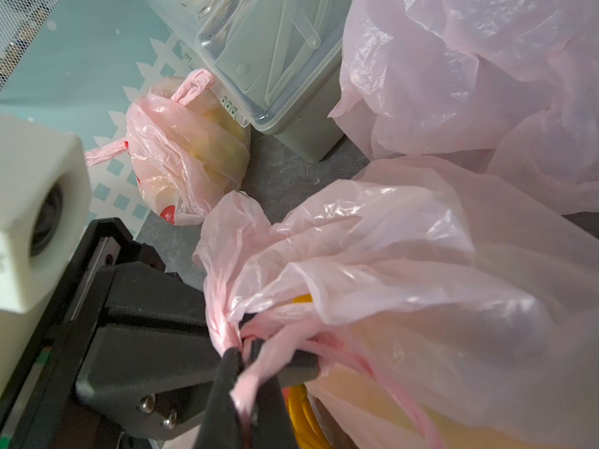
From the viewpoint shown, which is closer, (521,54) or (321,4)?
(521,54)

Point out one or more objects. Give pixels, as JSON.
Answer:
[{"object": "banana", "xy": [317, 444]}]

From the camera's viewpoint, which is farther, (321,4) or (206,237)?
(321,4)

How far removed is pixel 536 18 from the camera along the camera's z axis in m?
0.181

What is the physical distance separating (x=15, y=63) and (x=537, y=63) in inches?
22.98

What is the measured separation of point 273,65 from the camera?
0.980 feet

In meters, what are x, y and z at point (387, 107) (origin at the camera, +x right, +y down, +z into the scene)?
(0.061, -0.079, 0.229)

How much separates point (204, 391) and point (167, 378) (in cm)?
3.6

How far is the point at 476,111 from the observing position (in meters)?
0.227

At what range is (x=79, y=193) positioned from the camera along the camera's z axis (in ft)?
0.228

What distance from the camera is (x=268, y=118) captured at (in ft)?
1.063

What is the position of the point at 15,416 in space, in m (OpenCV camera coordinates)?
(-0.089, 0.057, 0.086)

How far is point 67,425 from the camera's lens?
0.089 meters

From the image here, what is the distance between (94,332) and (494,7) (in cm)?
24.8

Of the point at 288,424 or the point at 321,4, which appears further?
the point at 321,4

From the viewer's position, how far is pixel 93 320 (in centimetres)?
10.4

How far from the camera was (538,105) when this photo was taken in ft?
0.697
